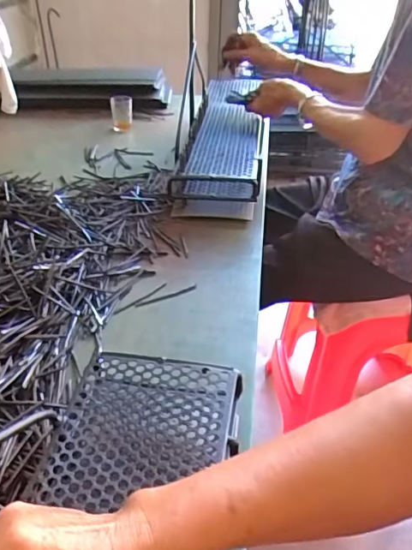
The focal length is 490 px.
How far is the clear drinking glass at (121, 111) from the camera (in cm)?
125.5
